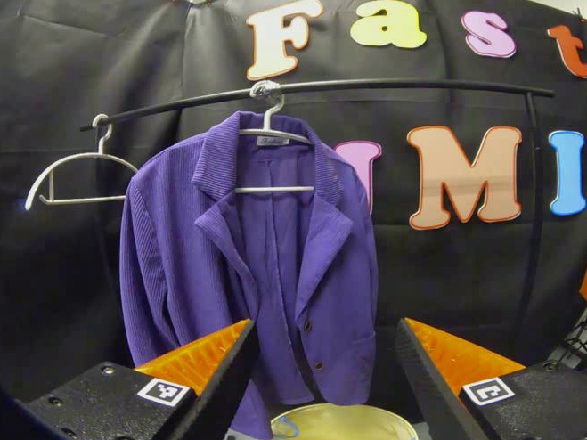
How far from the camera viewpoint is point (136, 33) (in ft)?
1.944

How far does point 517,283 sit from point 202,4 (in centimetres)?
159.3

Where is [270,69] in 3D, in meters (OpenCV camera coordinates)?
(-0.081, -0.496, 0.725)

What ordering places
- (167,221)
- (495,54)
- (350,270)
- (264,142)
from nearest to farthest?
(167,221), (264,142), (350,270), (495,54)

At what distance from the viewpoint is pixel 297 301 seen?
0.448m

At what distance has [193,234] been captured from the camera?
13.23 inches

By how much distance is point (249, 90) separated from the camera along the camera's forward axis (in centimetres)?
38.4

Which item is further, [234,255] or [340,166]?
[340,166]

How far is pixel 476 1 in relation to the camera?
490 millimetres

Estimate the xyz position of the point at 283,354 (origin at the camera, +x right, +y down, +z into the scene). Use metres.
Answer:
(-0.024, 0.270, 0.455)

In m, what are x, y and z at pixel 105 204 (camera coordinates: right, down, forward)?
(-0.473, -0.031, 0.601)

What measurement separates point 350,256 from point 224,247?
0.700 ft

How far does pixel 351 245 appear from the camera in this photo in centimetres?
44.9

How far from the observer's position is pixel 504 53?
0.513 metres

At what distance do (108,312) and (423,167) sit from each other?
0.926 meters

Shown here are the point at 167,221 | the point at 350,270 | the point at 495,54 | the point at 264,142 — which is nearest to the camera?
the point at 167,221

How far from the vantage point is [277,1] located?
0.692 metres

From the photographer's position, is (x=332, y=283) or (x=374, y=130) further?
(x=374, y=130)

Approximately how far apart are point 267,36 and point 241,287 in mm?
814

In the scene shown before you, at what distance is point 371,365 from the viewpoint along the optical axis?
53.4 cm

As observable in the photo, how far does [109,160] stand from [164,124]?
0.762ft

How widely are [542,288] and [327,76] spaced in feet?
3.113
